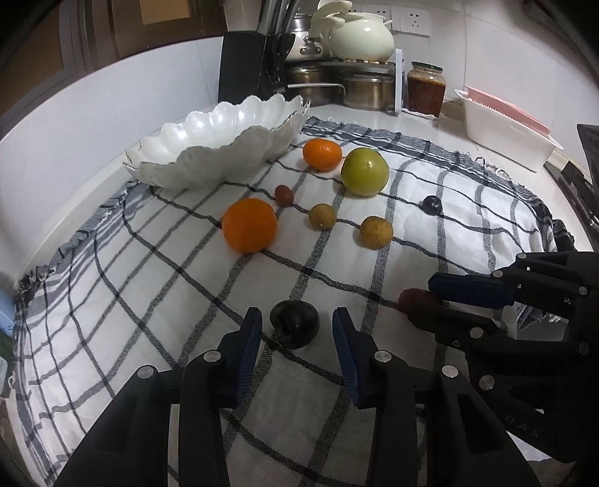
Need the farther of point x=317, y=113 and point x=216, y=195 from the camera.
point x=317, y=113
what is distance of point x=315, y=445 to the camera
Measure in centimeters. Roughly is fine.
9 cm
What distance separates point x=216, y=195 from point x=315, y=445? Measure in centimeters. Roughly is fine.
26 cm
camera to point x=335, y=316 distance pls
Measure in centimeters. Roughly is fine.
11 cm
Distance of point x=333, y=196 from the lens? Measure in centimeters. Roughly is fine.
22 cm
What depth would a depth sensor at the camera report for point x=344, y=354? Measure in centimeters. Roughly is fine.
9 cm
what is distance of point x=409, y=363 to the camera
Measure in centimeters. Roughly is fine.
11 cm
